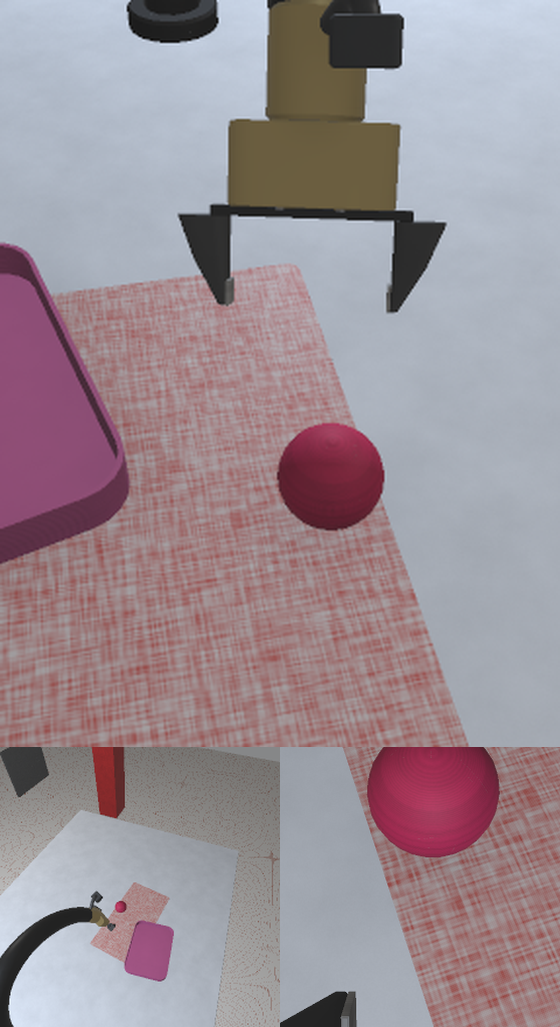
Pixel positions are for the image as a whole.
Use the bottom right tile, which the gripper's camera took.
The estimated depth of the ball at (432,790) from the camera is 17.3 cm.
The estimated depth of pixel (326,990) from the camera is 20.1 cm.
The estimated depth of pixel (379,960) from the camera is 20.5 cm.
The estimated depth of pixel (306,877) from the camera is 22.0 cm.
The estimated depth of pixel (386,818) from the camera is 18.5 cm.
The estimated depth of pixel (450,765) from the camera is 17.4 cm.
